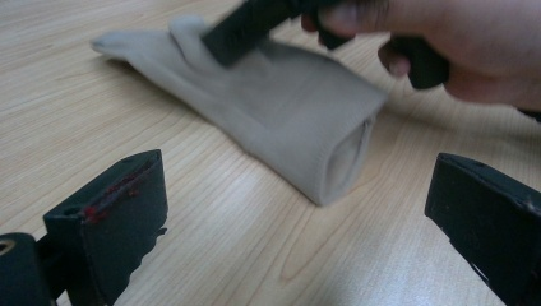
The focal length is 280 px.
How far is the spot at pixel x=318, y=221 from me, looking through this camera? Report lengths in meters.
0.147m
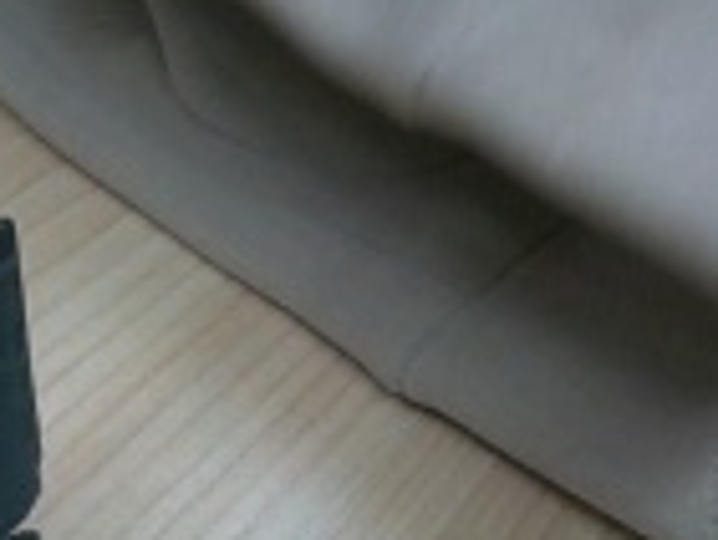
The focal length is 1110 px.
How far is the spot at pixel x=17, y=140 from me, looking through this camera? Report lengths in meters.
0.211m
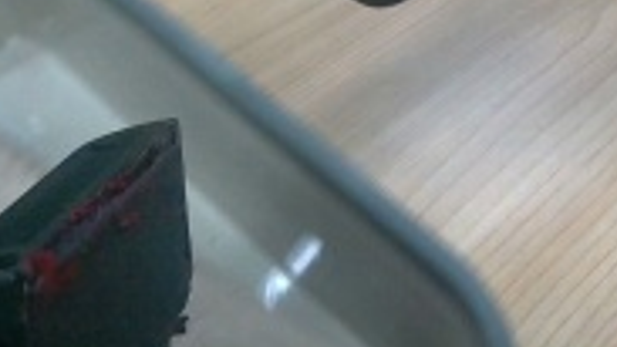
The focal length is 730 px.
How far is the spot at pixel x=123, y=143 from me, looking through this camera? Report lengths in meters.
0.094m
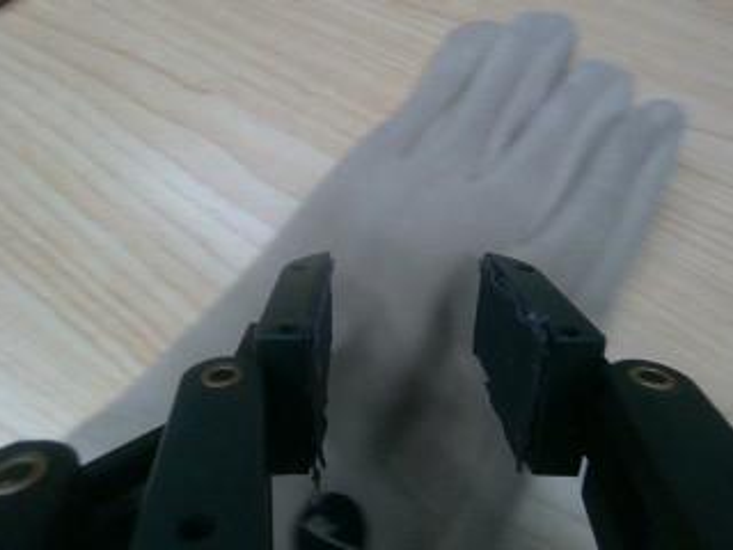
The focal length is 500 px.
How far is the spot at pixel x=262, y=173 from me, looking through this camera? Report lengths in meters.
0.154m
